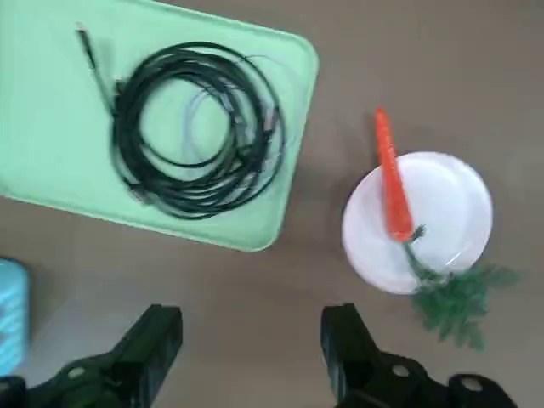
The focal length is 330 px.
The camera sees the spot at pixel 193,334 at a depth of 46.7 cm.
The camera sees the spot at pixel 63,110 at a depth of 40.2 cm.
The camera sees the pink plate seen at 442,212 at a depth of 41.7 cm.
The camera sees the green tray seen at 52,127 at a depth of 40.6 cm.
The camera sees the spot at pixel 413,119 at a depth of 39.5 cm.
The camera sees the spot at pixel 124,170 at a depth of 41.6 cm.
